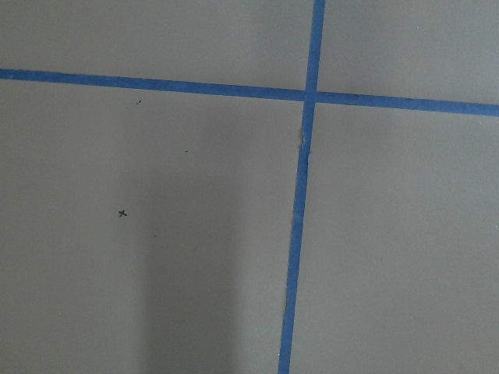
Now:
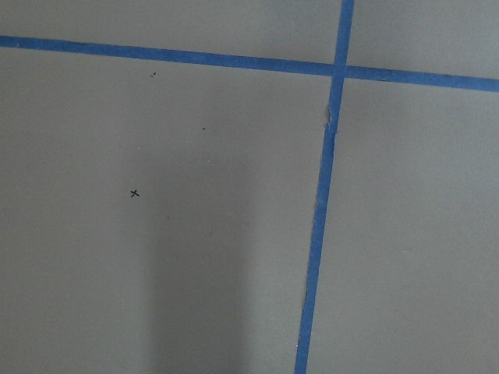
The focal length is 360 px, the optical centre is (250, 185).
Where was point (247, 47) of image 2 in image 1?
[225, 76]
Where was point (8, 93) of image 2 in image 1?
[2, 122]
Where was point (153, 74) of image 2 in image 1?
[139, 102]
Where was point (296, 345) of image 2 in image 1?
[278, 354]
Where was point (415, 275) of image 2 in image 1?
[387, 284]
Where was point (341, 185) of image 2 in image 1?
[316, 201]
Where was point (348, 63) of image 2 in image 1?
[318, 89]
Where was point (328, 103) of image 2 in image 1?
[301, 126]
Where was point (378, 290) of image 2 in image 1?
[353, 299]
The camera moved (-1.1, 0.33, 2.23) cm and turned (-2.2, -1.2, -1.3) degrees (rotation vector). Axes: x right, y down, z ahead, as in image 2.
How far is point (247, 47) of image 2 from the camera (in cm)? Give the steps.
In image 1: (225, 76)
Lens distortion: small
With the camera's turn undone = (225, 76) rotated by (2.2, 1.2, 1.3) degrees = (235, 60)
Shift in y = 60 - 47 = 13 px
Pixels from centre = 60 - 185 = -125 px
Depth = (focal length * move down - pixels from centre * move ahead) / shift = (360 * 0.33 - (-125) * 2.23) / 13 = (118.8 - (-278.75)) / 13 = 397.55 / 13 = 30.6 cm
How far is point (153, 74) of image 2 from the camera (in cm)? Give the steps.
In image 1: (139, 102)
Lens distortion: small
With the camera's turn undone = (139, 102) rotated by (2.2, 1.2, 1.3) degrees = (148, 85)
Shift in y = 85 - 74 = 11 px
Pixels from centre = 85 - 185 = -100 px
Depth = (focal length * move down - pixels from centre * move ahead) / shift = (360 * 0.33 - (-100) * 2.23) / 11 = (118.8 - (-223)) / 11 = 341.8 / 11 = 31.1 cm
